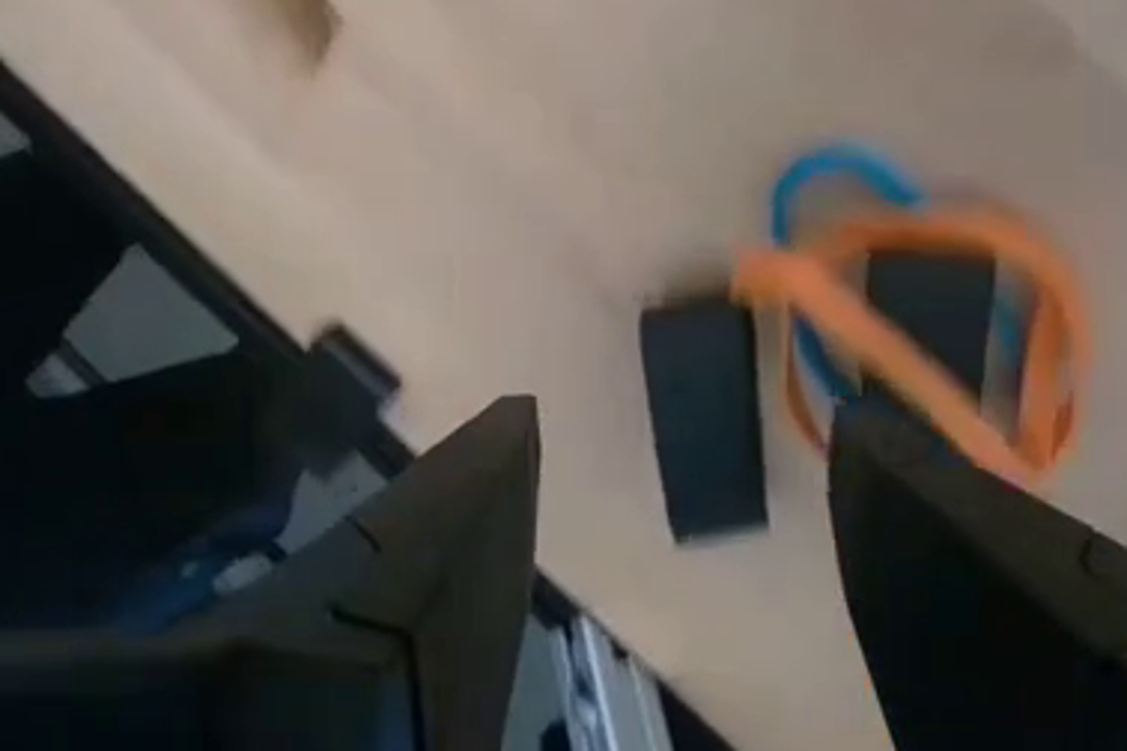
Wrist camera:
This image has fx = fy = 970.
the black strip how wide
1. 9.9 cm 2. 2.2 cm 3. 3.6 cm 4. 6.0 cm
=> 2. 2.2 cm
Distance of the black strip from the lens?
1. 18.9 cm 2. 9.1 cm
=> 1. 18.9 cm
